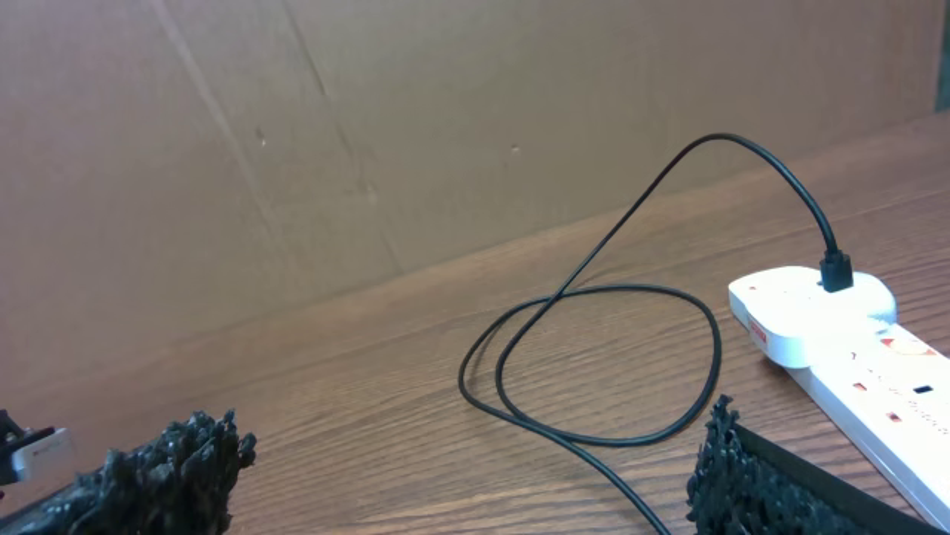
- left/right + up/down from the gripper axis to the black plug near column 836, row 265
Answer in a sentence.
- The in-plane displacement from the gripper axis to the black plug near column 836, row 265 amounts to 20.4 centimeters to the right and 4.0 centimeters down.
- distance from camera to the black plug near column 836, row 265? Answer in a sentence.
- The camera sees the black plug near column 836, row 265 at a depth of 26.8 centimeters.
